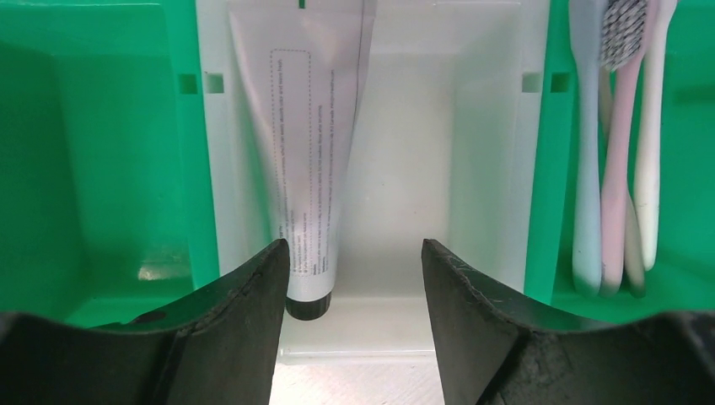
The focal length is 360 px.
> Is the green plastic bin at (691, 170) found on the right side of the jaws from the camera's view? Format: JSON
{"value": true}
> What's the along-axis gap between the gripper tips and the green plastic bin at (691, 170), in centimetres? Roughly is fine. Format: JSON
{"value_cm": 5}
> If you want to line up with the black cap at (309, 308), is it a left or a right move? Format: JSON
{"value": "left"}
